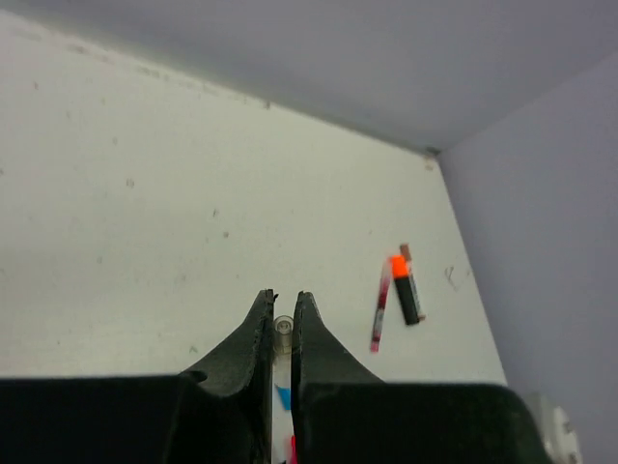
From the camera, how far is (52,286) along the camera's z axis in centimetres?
29.3

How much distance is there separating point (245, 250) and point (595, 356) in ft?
2.020

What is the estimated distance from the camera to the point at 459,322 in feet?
2.130

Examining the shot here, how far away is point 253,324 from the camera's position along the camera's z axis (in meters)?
0.106

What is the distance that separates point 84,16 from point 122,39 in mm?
38

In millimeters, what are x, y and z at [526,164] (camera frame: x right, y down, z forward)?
(416, -138, 733)

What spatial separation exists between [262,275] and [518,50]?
0.526 meters

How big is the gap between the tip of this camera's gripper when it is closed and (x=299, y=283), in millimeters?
308

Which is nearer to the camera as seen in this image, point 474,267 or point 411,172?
point 411,172

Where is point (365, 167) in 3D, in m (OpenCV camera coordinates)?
(0.085, -0.113, 0.632)

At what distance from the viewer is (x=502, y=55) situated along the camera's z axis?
0.584m

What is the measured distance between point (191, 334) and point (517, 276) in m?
0.636

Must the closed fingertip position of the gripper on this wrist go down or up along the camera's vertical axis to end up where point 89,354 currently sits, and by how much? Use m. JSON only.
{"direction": "down", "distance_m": 0.069}

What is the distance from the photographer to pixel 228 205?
428mm

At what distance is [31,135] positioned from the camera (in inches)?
12.68

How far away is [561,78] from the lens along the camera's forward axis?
677mm

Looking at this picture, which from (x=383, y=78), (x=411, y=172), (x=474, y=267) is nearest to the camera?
(x=383, y=78)

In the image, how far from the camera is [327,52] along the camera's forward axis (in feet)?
1.676

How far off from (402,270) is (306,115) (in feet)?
0.914

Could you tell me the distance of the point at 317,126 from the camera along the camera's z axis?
1.926 ft

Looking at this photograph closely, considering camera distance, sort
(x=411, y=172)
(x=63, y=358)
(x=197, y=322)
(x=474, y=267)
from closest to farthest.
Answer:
(x=63, y=358), (x=197, y=322), (x=411, y=172), (x=474, y=267)

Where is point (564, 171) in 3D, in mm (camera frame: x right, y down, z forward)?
(458, -116, 684)

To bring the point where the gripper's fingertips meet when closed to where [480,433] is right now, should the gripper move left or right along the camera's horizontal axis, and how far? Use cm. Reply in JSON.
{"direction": "right", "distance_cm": 2.2}

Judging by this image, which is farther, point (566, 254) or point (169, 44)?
point (566, 254)

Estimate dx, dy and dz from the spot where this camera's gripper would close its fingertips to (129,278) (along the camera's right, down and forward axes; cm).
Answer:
(-15.6, 1.5, 18.4)

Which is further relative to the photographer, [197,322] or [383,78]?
[383,78]

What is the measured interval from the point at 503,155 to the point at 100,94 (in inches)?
28.36
